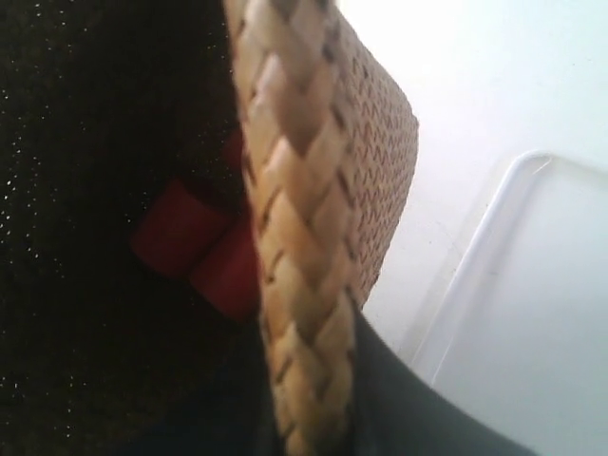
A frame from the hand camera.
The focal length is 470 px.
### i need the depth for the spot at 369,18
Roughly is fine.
49 centimetres

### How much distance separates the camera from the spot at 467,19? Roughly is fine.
46 centimetres

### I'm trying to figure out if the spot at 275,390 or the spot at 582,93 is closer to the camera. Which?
the spot at 275,390

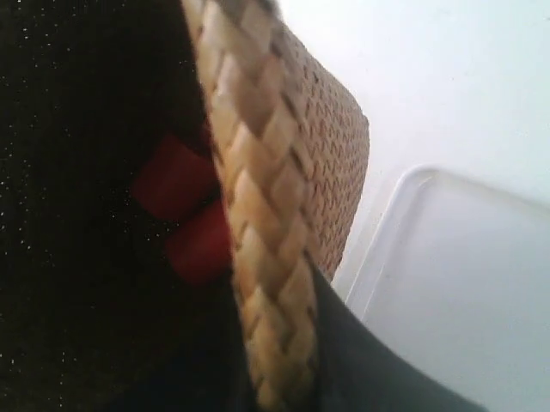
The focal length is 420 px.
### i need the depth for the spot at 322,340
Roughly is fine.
8 centimetres

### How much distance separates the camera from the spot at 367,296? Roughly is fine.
36 centimetres

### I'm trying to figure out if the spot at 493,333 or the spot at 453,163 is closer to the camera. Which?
the spot at 493,333

